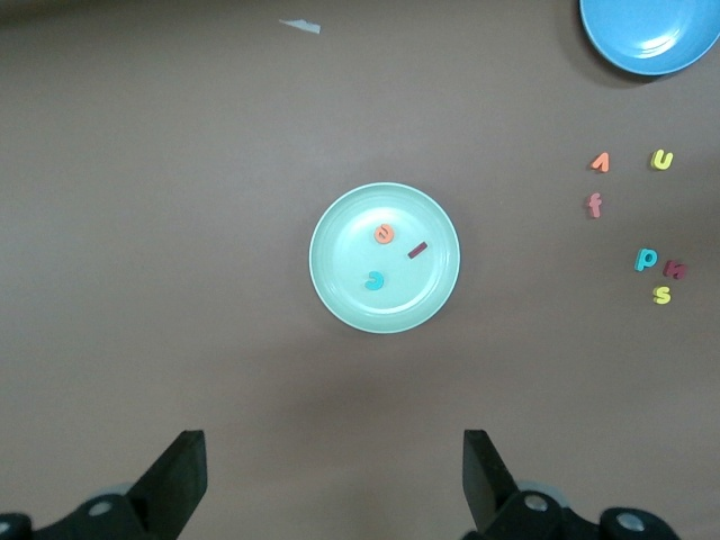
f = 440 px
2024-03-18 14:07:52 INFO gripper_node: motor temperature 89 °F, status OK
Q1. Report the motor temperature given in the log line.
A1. The motor temperature is 89 °F.

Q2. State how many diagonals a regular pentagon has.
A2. A regular pentagon has five diagonals.

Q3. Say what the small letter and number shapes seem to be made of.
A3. Plastic or foam, by the look of it

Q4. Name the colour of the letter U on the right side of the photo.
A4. Yellow

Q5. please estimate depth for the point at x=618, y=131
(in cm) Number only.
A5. 58.8

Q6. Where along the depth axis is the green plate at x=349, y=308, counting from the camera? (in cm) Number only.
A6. 58.8

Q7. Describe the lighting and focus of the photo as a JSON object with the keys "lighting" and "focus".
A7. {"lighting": "soft and somewhat dim, with gentle shadows", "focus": "mostly sharp"}

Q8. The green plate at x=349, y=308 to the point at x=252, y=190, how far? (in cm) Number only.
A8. 20.4

